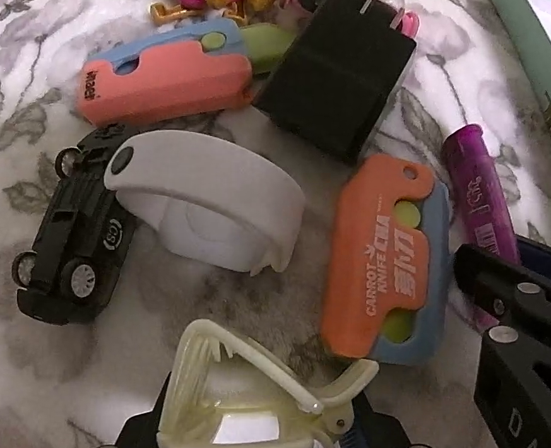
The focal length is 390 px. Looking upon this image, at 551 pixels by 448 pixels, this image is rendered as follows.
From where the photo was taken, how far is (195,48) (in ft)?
0.47

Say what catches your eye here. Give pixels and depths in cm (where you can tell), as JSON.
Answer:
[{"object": "black charger", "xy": [336, 82], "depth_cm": 12.4}, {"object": "pink-and-blue case", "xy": [166, 82], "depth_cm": 13.8}, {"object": "grey tape holder", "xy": [203, 209]}, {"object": "cream hair clip", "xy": [253, 406], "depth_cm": 10.0}, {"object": "black toy car", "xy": [70, 241], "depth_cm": 10.9}]

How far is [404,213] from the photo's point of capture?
12.4 cm

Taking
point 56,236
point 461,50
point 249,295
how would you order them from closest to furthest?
point 56,236
point 249,295
point 461,50

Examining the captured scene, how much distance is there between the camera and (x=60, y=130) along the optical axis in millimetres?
153

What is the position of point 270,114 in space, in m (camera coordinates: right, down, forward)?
(-0.001, -0.038, 0.130)

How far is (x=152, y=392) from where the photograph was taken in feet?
0.39

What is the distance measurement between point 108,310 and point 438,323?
0.372 ft

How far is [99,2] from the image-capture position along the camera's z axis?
0.605 feet

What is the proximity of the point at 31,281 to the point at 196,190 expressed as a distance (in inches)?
2.51

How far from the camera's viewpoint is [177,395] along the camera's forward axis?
83 millimetres

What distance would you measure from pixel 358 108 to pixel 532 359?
0.298 ft

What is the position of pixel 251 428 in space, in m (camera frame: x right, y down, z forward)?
(-0.008, 0.067, 0.115)

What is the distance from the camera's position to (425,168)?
12.8 cm

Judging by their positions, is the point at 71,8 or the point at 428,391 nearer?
the point at 428,391

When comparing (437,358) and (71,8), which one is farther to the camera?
(71,8)

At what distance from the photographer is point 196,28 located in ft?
0.49

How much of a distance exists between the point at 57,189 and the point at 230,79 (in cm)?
7.6
